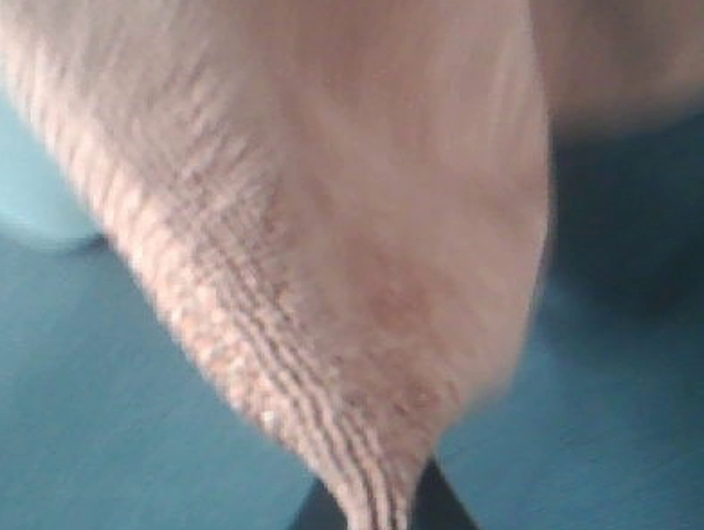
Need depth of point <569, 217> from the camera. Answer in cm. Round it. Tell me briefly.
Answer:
In this image, the depth of point <569, 217> is roughly 36 cm.
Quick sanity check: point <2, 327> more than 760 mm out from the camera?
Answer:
No
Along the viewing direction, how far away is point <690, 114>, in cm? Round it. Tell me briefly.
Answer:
Point <690, 114> has a depth from the camera of 36 cm.
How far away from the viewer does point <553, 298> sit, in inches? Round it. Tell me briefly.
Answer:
The estimated depth of point <553, 298> from the camera is 14 in.
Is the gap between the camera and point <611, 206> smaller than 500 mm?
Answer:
Yes
